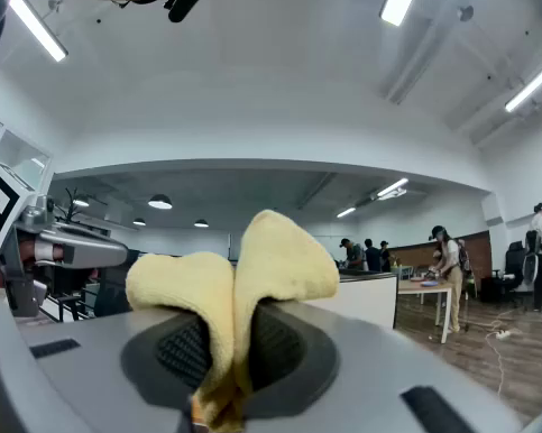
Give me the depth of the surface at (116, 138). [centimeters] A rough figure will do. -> 137
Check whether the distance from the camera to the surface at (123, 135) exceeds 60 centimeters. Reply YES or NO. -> YES
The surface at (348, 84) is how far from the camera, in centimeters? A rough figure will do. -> 210
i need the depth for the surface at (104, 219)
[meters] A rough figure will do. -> 3.46
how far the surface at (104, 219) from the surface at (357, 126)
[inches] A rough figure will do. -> 243
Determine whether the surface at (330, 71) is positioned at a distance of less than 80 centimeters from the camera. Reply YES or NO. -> NO
